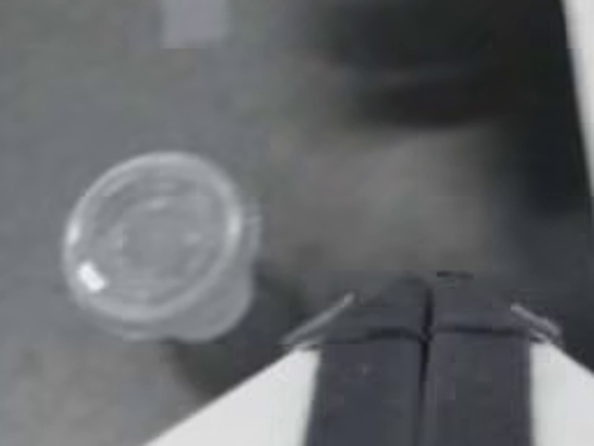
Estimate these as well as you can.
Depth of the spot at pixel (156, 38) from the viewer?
Maybe 16.9 inches.

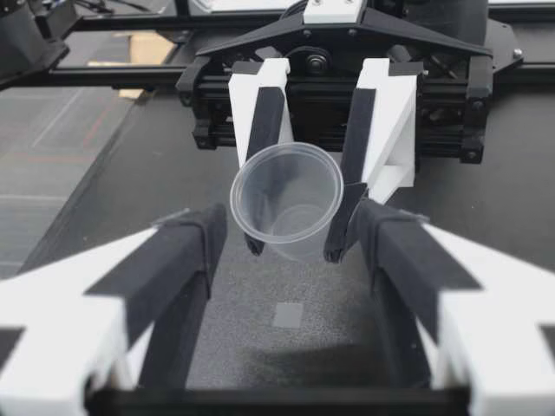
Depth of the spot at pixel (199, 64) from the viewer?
Maybe 11.0 inches.

